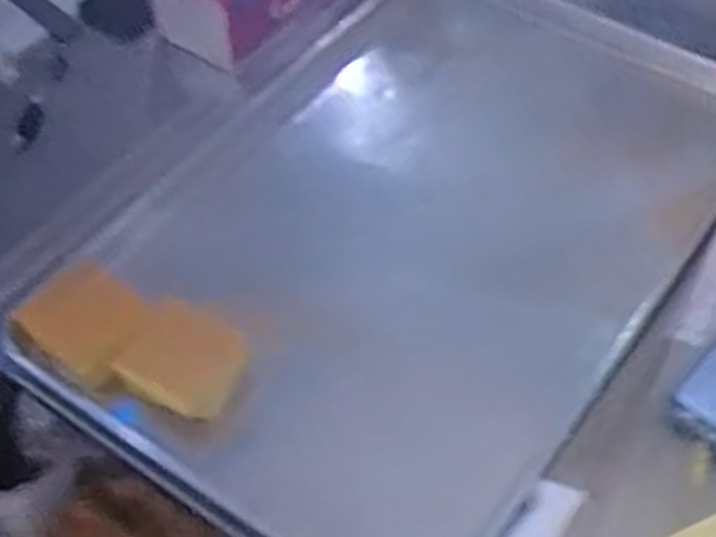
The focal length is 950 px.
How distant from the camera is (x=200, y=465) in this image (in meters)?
0.659

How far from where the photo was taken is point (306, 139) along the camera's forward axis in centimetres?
84.2

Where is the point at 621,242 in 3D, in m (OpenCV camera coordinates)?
(0.215, -0.021, 0.762)

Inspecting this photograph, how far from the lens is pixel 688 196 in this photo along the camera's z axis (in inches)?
30.71

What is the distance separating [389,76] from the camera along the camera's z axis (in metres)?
0.909

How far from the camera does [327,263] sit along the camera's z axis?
770 mm

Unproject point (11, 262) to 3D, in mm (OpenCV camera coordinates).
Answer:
(-269, -4, 757)

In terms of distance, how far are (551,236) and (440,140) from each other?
0.486 feet

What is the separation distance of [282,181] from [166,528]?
11.88 inches

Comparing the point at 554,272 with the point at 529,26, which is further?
the point at 529,26

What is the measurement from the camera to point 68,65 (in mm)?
914

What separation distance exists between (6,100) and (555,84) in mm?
491

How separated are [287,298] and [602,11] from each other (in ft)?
1.455

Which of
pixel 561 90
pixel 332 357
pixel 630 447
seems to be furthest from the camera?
pixel 561 90

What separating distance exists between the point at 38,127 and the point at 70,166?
0.153 ft

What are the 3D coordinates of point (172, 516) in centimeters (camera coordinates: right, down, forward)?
(-13.3, 17.7, 67.6)

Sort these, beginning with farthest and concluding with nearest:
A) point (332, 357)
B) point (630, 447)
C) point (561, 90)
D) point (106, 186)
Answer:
1. point (561, 90)
2. point (106, 186)
3. point (332, 357)
4. point (630, 447)

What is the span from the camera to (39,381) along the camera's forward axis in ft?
2.289

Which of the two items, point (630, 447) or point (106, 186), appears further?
point (106, 186)

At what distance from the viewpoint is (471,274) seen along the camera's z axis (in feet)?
2.518

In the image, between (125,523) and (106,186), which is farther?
(106,186)

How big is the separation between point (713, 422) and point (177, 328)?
0.385 meters

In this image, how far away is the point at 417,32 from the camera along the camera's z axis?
93.5 cm
